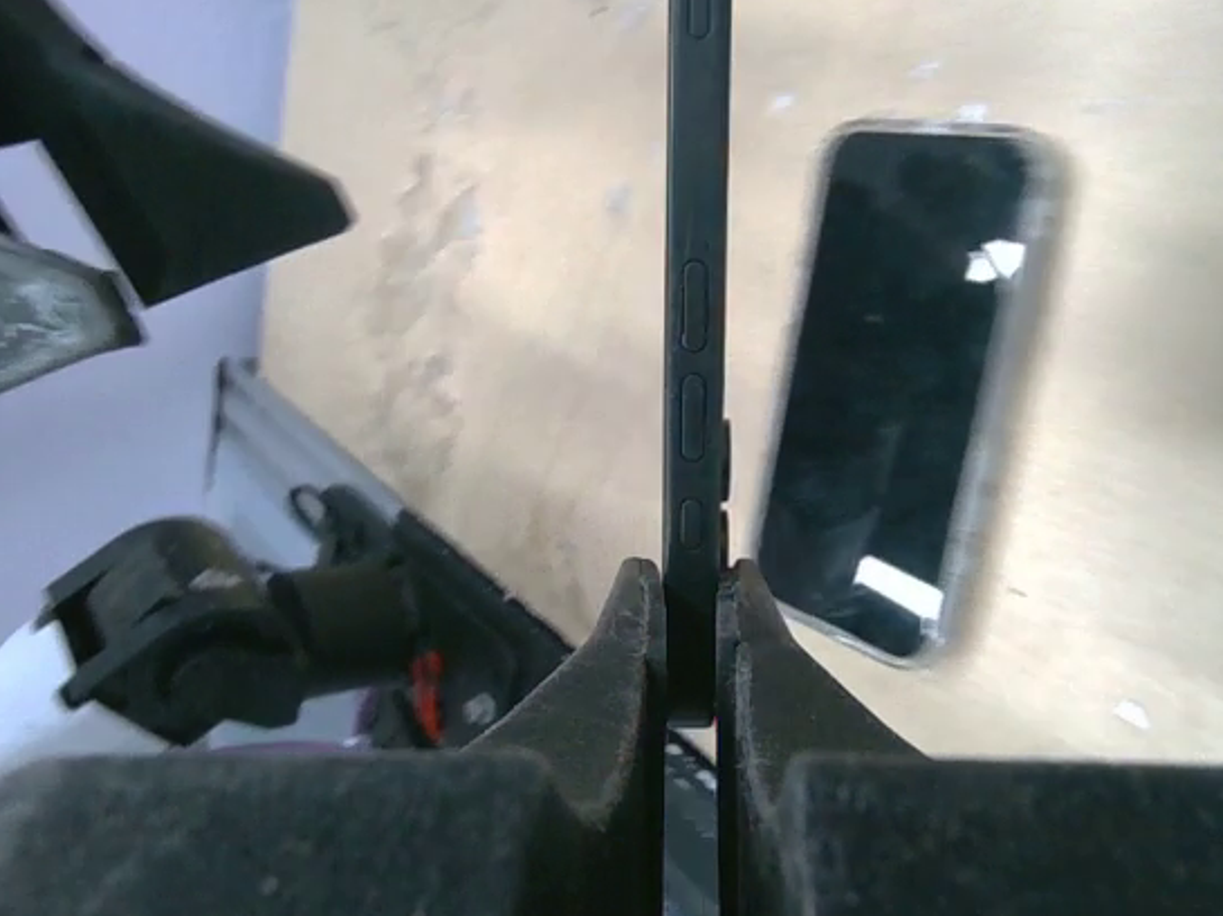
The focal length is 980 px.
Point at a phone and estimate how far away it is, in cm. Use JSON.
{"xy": [934, 239], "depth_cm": 26.6}
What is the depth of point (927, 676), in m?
0.29
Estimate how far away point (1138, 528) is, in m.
0.24
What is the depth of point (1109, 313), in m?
0.24
